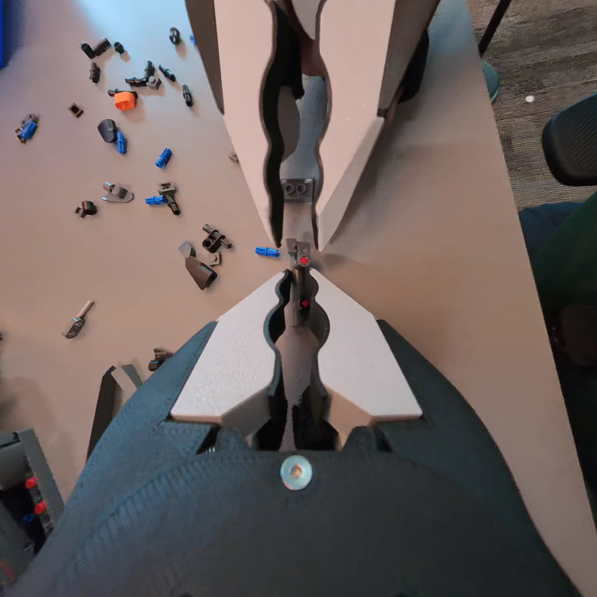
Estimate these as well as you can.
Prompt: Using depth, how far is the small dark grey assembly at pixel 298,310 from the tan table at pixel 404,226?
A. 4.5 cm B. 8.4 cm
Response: B

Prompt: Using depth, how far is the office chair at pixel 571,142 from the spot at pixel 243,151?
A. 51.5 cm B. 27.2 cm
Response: B

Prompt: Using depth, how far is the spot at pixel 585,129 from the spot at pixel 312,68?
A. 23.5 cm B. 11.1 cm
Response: A

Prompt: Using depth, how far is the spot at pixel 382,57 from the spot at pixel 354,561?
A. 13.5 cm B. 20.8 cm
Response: A

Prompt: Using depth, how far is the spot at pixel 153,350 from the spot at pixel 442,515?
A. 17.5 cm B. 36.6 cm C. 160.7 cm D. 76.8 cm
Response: A

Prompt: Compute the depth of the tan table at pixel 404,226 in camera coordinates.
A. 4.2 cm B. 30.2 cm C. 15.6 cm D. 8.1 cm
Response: C

